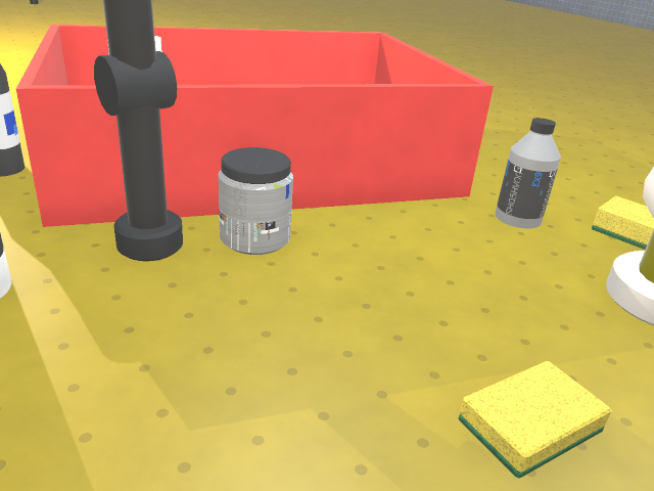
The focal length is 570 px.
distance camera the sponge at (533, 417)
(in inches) 17.7
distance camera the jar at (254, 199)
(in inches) 25.2
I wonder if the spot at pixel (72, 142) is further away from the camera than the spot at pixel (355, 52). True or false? False
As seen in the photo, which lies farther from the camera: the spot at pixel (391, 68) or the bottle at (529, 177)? spot at pixel (391, 68)
